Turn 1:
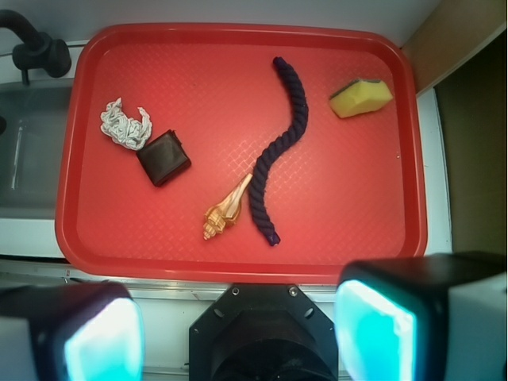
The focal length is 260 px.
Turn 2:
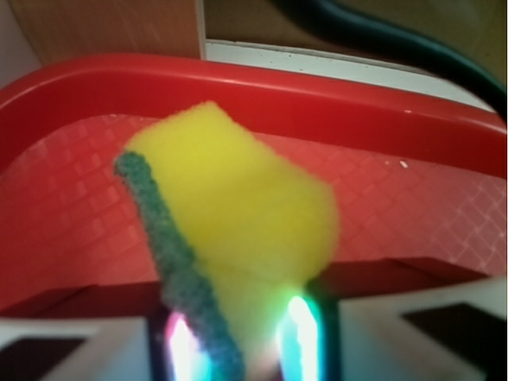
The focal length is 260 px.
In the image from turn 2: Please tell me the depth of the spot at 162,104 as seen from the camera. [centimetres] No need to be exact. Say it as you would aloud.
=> Nine centimetres
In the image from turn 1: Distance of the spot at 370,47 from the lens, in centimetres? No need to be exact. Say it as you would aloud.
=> Thirty-two centimetres
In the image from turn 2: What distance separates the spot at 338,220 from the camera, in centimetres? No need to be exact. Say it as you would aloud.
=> Eight centimetres
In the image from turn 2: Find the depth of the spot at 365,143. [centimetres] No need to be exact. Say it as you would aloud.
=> Nine centimetres
